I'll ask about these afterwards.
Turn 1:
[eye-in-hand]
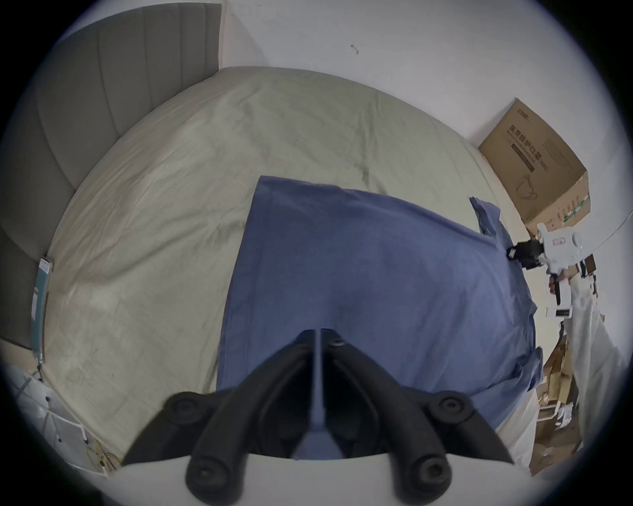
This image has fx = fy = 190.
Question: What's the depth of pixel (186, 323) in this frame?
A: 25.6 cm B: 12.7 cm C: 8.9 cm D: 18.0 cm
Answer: B

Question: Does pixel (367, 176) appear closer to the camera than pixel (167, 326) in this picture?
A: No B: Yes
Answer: A

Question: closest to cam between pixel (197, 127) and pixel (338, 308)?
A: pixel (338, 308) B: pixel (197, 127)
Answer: A

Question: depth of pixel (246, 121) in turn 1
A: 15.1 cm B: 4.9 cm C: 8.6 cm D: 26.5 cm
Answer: D

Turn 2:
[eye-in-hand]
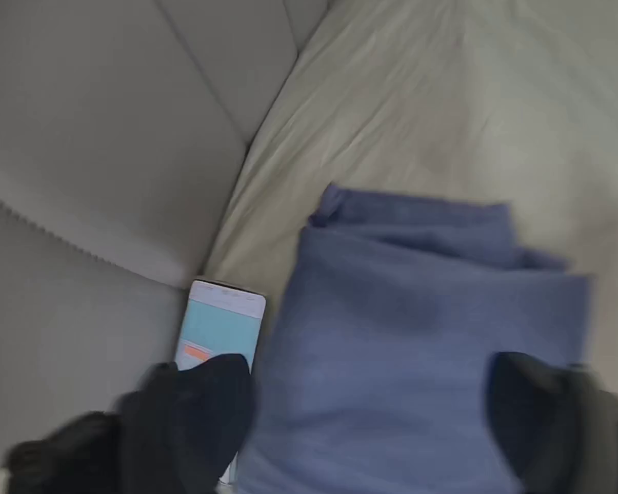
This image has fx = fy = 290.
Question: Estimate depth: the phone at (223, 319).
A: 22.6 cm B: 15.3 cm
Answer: A

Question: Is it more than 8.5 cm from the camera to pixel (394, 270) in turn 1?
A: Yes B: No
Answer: A

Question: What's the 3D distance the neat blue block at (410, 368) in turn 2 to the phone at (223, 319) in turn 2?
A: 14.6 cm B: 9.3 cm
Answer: A

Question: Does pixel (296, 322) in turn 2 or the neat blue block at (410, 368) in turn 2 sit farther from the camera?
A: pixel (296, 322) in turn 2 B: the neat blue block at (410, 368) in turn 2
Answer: A

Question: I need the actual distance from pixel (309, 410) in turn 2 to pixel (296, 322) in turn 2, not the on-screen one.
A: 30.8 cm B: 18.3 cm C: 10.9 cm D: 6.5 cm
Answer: D

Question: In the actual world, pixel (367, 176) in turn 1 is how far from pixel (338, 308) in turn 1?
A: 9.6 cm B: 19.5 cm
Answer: B

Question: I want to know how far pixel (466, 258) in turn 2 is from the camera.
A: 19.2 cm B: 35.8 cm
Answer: A

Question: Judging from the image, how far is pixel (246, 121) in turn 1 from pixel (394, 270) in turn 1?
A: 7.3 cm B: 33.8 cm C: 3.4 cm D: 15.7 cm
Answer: B

